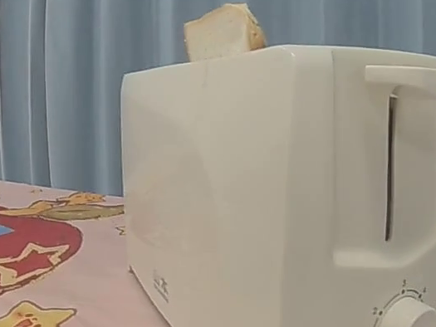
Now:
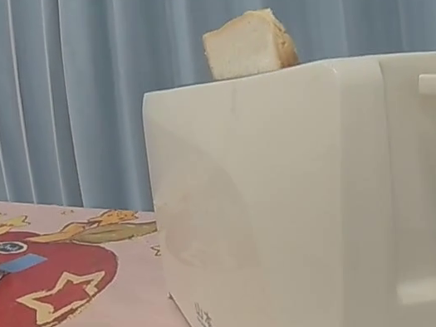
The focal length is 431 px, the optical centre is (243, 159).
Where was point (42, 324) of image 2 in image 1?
[5, 286]
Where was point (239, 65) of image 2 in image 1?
[214, 51]
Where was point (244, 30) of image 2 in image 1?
[221, 20]
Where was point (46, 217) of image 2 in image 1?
[14, 194]
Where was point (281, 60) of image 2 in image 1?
[251, 47]
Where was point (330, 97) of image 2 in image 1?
[286, 77]
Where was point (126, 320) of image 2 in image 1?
[87, 288]
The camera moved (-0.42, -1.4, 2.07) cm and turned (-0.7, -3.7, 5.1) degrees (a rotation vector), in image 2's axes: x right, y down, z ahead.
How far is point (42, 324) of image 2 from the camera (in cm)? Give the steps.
Match in image 1: (5, 286)
Lens distortion: too large to triangulate
Estimated depth ≈ 29.3 cm
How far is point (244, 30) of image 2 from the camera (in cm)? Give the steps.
Match in image 1: (221, 20)
Lens distortion: small
With the camera's turn undone = (221, 20) rotated by (0.7, 3.7, -5.1) degrees = (236, 16)
Parallax in y = 16 - 30 = -14 px
Pixels from centre = 16 - 159 = -143 px
Depth = (focal length · move down - pixels from centre · move ahead) / parallax = (431 · (-1.4) - (-143) · 2.07) / (-14) = (-603.4 - (-296.01)) / (-14) = -307.39 / (-14) = 22.0 cm
